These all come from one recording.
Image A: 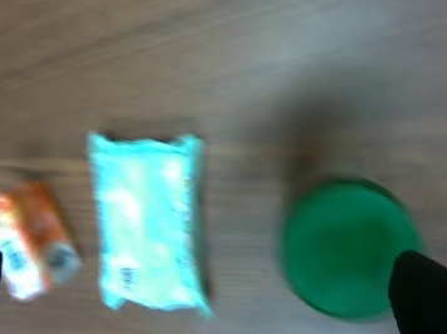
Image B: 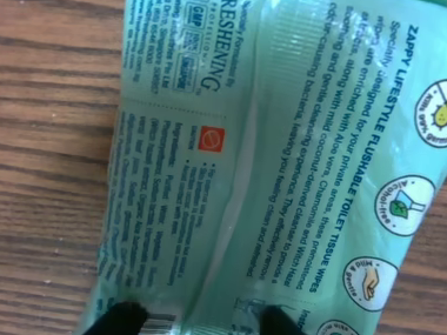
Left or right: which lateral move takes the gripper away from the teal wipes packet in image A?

Right

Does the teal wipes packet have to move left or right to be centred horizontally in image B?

Left

